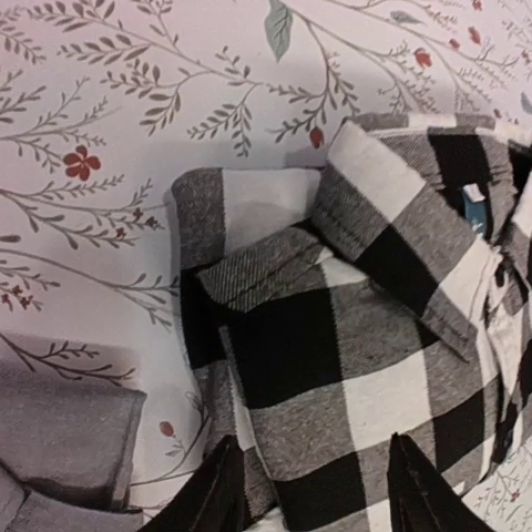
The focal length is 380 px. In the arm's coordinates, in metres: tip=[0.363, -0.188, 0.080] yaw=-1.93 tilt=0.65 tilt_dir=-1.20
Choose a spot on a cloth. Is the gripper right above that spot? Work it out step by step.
Cloth: pixel (428, 335)
Where the gripper would land: (269, 410)
Error right in the picture ~ 0.069 m
Error up in the picture ~ 0.019 m
Picture right, in the arm's axes = (cos(yaw), sin(yaw)) = (cos(-1.93), sin(-1.93)) = (-0.352, -0.936)
Picture up, in the arm's axes = (-sin(yaw), cos(yaw)) = (0.936, -0.352)
Move = error right * picture right + error up * picture up = 0.069 * (-0.352, -0.936) + 0.019 * (0.936, -0.352) = (-0.007, -0.071) m
Goal = tip + move = (0.363, -0.188) + (-0.007, -0.071) = (0.356, -0.259) m
Distance to move = sqrt((-0.007)**2 + (-0.071)**2) = 0.071 m
Lined up (within 0.02 m)? 0.071 >= 0.02, so no
